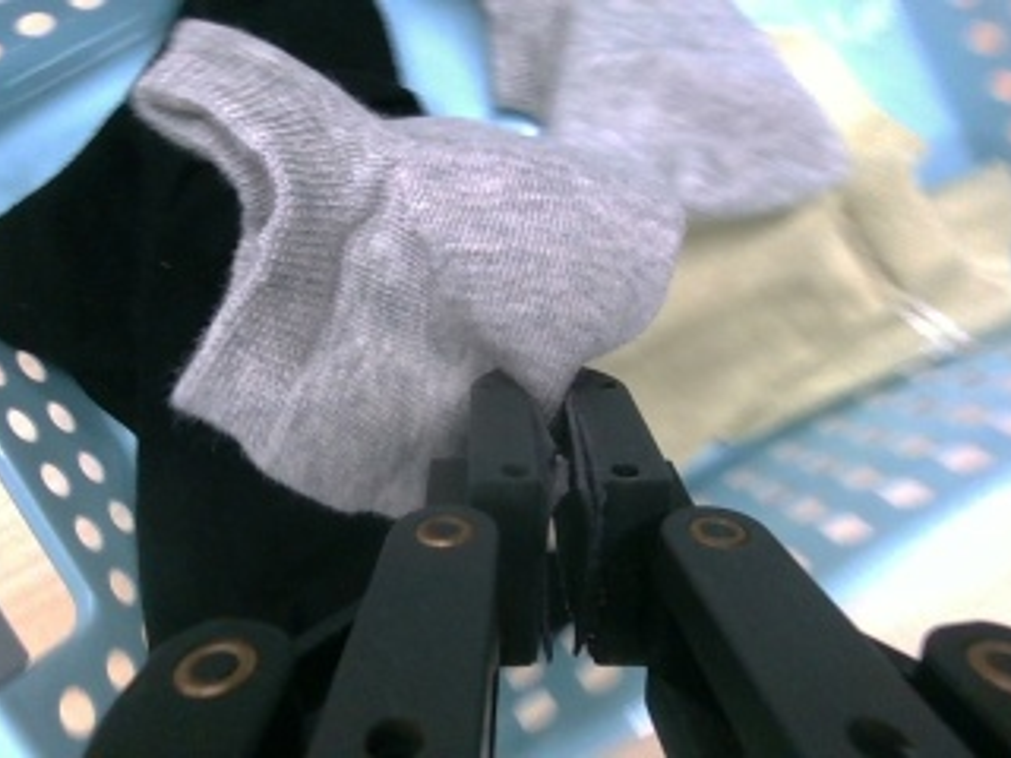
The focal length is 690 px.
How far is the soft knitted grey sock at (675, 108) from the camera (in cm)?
18.9
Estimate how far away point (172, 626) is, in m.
0.169
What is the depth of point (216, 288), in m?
0.183
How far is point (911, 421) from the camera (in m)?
0.171
